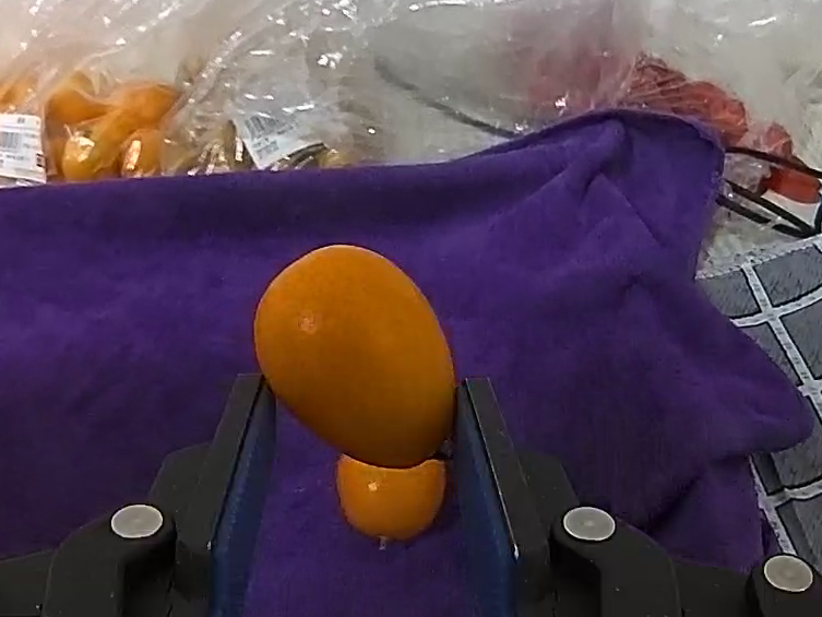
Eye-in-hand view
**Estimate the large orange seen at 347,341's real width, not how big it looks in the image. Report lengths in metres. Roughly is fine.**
0.04

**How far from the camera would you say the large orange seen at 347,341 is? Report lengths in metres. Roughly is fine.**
0.11

